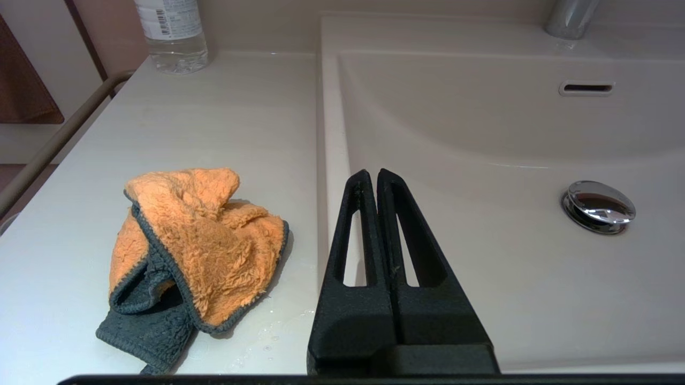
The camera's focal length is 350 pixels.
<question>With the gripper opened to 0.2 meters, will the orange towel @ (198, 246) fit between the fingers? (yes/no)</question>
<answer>Yes</answer>
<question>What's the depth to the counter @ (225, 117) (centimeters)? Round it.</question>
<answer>37 centimeters from the camera.</answer>
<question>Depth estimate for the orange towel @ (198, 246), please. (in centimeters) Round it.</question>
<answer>Depth: 18 centimeters.</answer>
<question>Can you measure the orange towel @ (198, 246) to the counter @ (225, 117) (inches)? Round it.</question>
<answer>Straight line: 9 inches.</answer>
